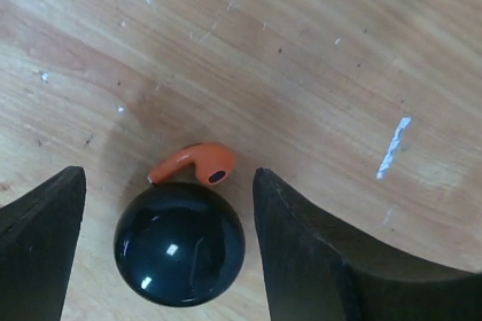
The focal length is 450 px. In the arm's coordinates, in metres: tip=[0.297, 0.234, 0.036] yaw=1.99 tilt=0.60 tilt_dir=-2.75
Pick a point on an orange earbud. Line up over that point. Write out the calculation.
Orange earbud: at (211, 158)
Spot straight below the gripper: (168, 162)
Offset right in the image ≈ 0.015 m
Offset up in the image ≈ 0.003 m
Image right, in the arm's axes = (cos(yaw), sin(yaw)) = (cos(1.99), sin(1.99)) = (-0.407, 0.913)
Image up, in the arm's axes = (-sin(yaw), cos(yaw)) = (-0.913, -0.407)
Move = offset right × image right + offset up × image up = 0.015 × (-0.407, 0.913) + 0.003 × (-0.913, -0.407) = (-0.009, 0.012) m
Goal = tip + move = (0.297, 0.234) + (-0.009, 0.012) = (0.288, 0.246) m
Length of the move = √((-0.009)² + 0.012²) = 0.015 m
Lined up before moving (within 0.02 m)? 0.015 < 0.02, so yes
